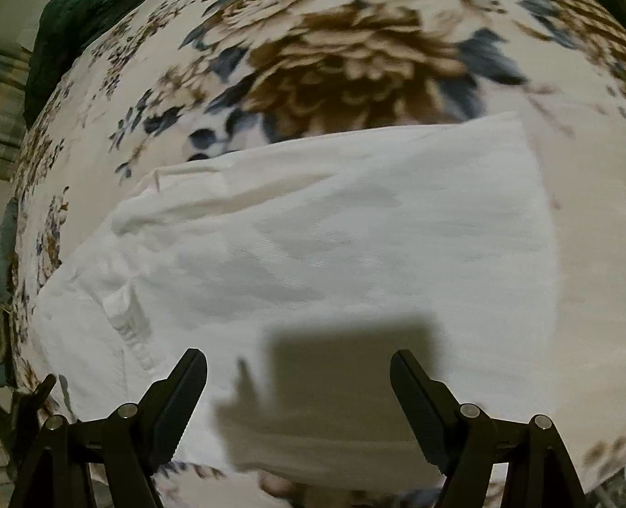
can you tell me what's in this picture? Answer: a white piece of cloth is spread out on a floral-patterned fabric surface, with black gripper fingers at the bottom and a shadow falling on the cloth.
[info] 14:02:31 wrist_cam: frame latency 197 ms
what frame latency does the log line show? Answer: the log shows a frame latency of 197 ms.
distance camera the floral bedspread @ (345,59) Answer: Approx. 6.8 inches.
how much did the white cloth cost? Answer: can't tell from the photo
